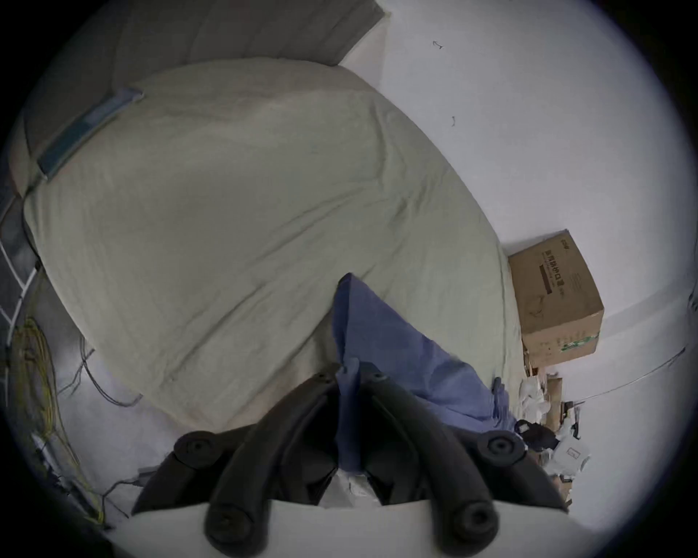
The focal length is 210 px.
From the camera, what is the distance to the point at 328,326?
173 mm

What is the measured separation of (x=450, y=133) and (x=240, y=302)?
1.112m

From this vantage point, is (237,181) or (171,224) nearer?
(171,224)

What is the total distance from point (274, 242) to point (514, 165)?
3.998 feet

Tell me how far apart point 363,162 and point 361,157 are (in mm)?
13

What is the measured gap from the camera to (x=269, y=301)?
0.153 metres

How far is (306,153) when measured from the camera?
0.232 meters

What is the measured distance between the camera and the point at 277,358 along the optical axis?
0.141m

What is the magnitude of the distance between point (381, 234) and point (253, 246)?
0.162 m

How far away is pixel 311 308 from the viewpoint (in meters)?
0.170

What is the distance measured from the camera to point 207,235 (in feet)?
0.454

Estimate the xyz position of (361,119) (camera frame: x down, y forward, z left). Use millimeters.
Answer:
(-364, 377, -28)

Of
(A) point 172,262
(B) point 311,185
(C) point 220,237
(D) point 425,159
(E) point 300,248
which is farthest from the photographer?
(D) point 425,159

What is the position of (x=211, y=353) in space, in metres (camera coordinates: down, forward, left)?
(0.050, 0.114, 0.093)

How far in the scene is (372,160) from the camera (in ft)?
1.040

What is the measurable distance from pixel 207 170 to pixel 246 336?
0.527 ft

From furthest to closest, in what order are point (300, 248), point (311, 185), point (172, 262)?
point (311, 185)
point (300, 248)
point (172, 262)

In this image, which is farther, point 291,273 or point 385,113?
point 385,113

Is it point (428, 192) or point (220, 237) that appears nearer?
point (220, 237)

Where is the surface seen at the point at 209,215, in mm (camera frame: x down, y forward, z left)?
(-54, 143, 117)

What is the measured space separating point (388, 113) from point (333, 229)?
0.640 meters

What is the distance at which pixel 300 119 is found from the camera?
0.251m

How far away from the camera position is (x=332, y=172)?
248mm
